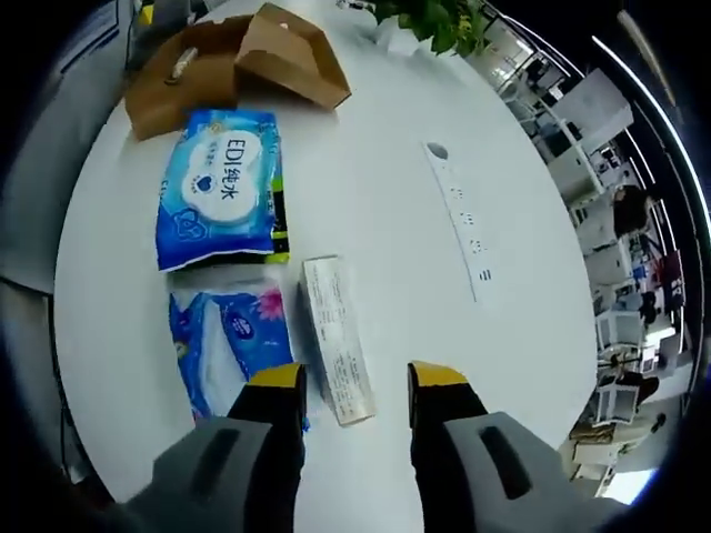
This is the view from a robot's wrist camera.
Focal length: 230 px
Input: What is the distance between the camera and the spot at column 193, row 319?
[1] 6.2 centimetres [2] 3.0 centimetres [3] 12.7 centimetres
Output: 3
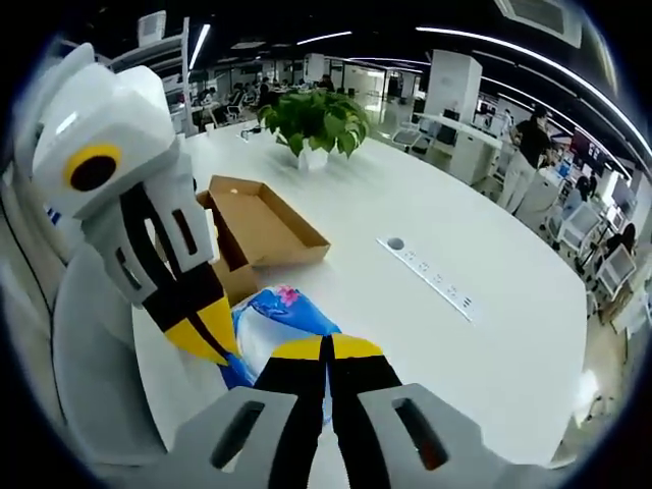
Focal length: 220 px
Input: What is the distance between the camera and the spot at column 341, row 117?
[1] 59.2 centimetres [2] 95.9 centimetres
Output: 1
